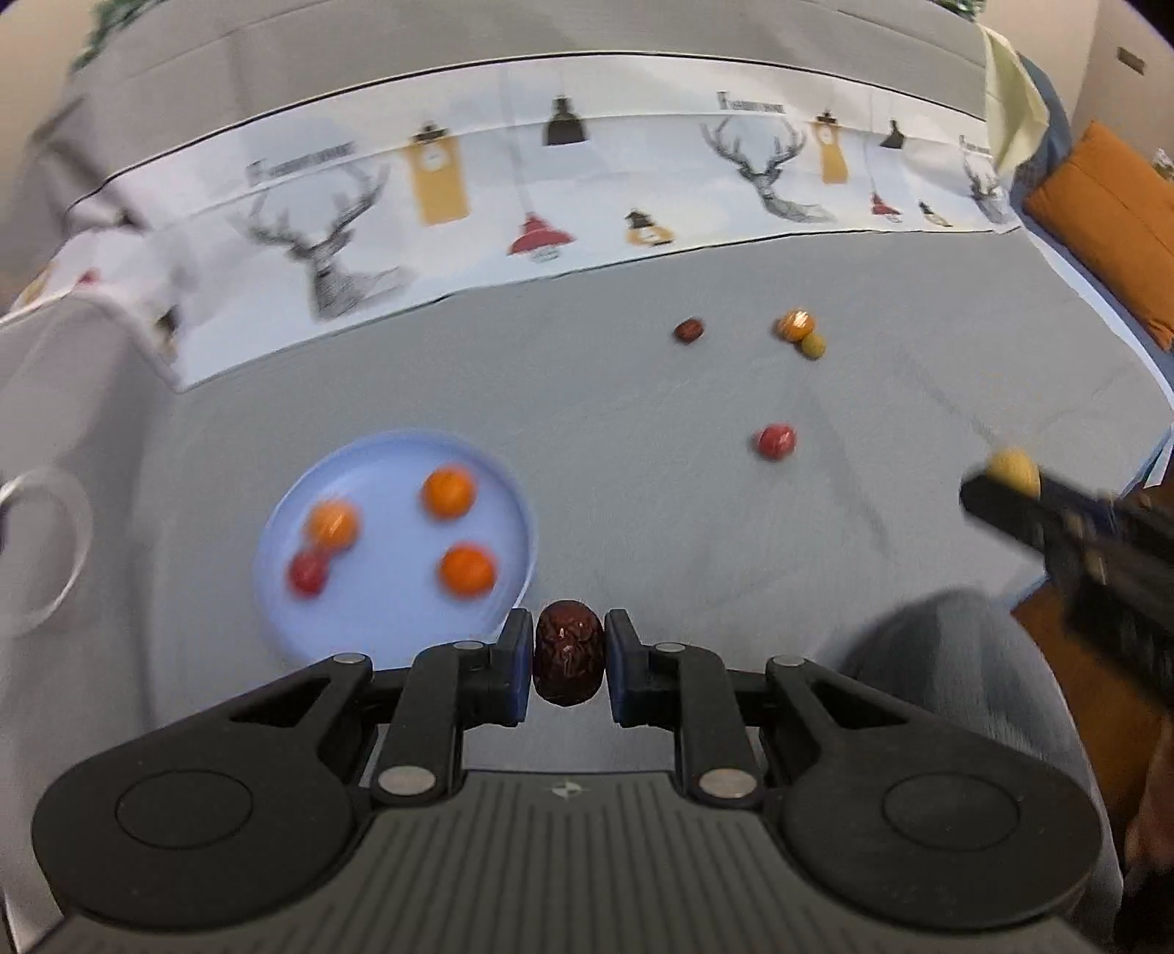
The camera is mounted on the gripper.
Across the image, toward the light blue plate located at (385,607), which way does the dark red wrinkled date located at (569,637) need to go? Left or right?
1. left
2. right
1.

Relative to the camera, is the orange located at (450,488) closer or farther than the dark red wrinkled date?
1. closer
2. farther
2.

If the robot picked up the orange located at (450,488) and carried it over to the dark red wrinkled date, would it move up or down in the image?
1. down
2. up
1.

